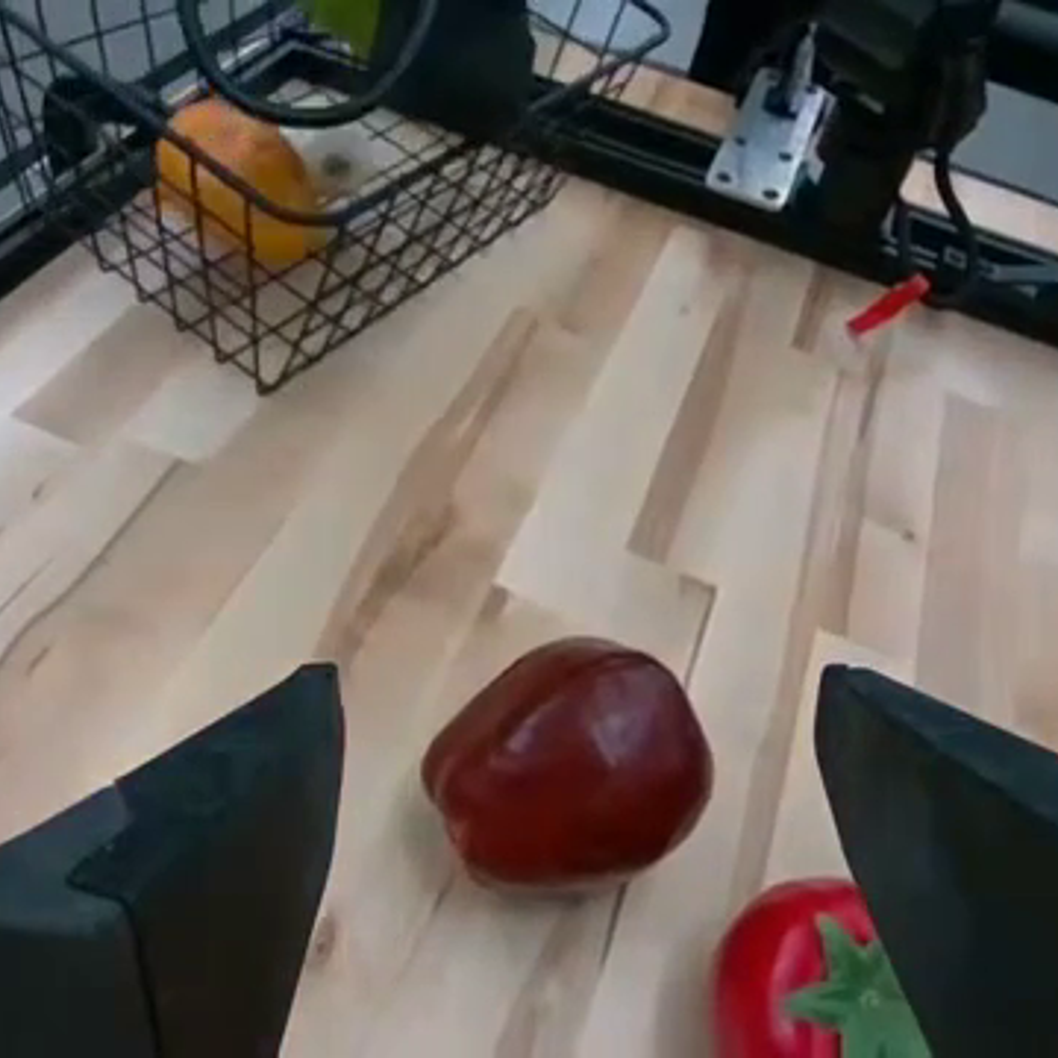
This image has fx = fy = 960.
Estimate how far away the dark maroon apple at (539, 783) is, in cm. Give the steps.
True size ≈ 8.1 cm
Edge pixels: (447, 830), (691, 708)
Size in pixels = √((691 − 447)² + (830 − 708)²) = 273 px
Distance from the camera = focal length × true size ÷ size in pixels = 960 × 8.1 ÷ 273 = 28.5 cm
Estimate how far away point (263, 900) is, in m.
0.080
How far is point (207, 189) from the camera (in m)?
0.436
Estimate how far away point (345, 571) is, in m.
0.382
